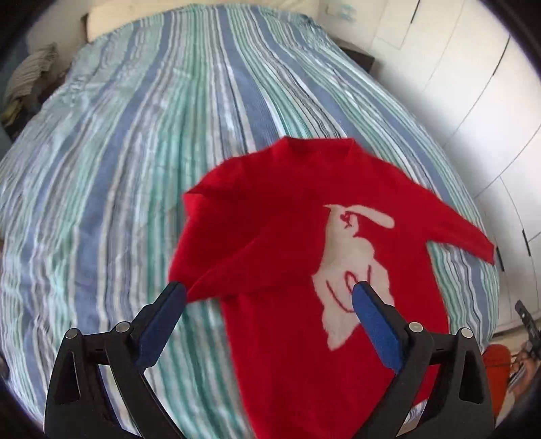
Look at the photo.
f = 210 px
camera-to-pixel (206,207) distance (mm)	230
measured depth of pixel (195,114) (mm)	343
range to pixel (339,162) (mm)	307
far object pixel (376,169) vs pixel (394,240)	pixel (376,169)
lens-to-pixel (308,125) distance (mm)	353
